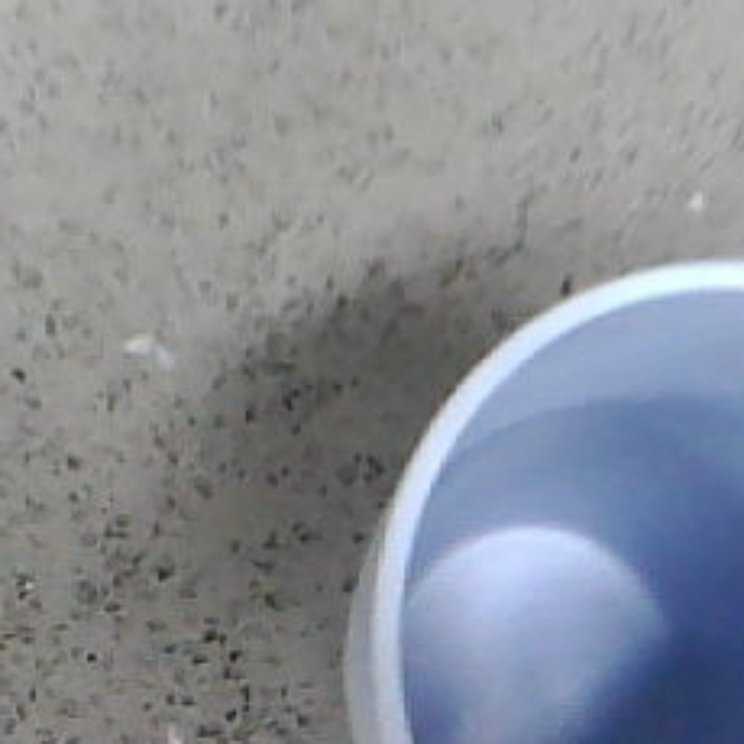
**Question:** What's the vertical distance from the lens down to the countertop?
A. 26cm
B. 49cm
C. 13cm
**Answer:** A

